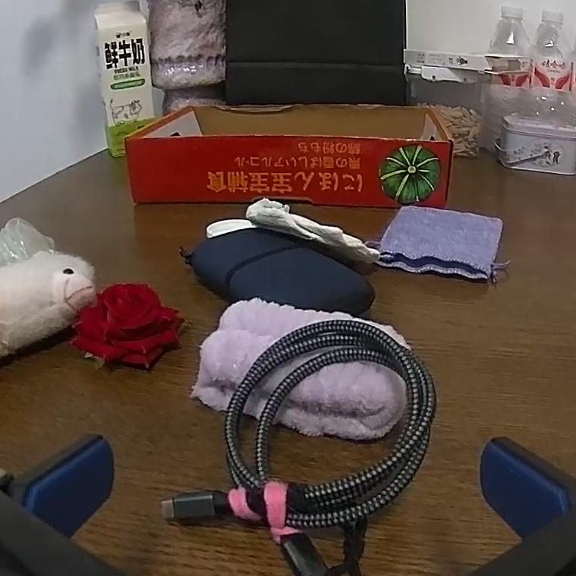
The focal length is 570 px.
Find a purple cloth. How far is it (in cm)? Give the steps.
Position in the image: (421, 241)
Edges: (383, 235), (497, 249)
Span in the image = sqrt((497 - 383)**2 + (249 - 235)**2) = 115 px
Real span ~ 9.5 cm
Depth = focal length * real span / span in the image = 570 * 9.5 / 115 = 47.1 cm
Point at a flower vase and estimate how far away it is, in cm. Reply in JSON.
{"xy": [185, 22], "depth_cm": 70.9}
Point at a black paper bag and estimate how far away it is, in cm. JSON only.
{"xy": [316, 1], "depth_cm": 67.3}
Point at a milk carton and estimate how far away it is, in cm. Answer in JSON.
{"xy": [127, 87], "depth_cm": 74.1}
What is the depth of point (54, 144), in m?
0.982
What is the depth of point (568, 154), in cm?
66.7
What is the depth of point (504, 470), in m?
0.118
